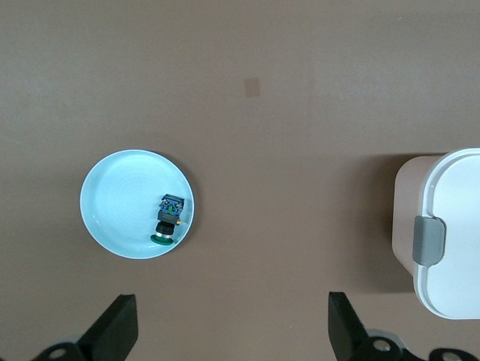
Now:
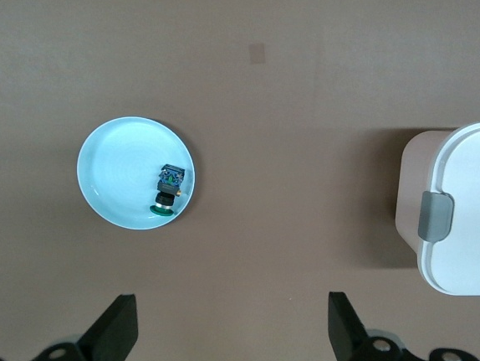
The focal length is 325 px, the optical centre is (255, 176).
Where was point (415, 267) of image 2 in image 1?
[412, 291]
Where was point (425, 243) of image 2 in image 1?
[420, 267]
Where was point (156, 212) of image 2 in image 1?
[157, 241]
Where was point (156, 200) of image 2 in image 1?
[157, 229]
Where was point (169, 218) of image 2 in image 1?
[169, 247]
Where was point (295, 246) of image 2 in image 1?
[294, 272]
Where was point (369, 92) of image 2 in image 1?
[360, 121]
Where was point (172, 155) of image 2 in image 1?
[172, 185]
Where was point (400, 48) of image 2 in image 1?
[387, 79]
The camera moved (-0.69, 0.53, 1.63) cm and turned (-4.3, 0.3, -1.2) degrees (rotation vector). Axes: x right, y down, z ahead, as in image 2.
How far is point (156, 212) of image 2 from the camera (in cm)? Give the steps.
Match in image 1: (157, 241)
Lens distortion: small
Corrected for the turn = (157, 241) rotated by (4.3, -0.3, 1.2) degrees = (155, 214)
Parallax in y = 214 - 212 = 2 px, too small to triangulate
Estimated depth: about 51.9 cm
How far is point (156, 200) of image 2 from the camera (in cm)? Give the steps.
Match in image 1: (157, 229)
Lens distortion: small
Corrected for the turn = (157, 229) rotated by (4.3, -0.3, 1.2) degrees = (155, 202)
Parallax in y = 202 - 200 = 2 px, too small to triangulate
Estimated depth: about 51.6 cm
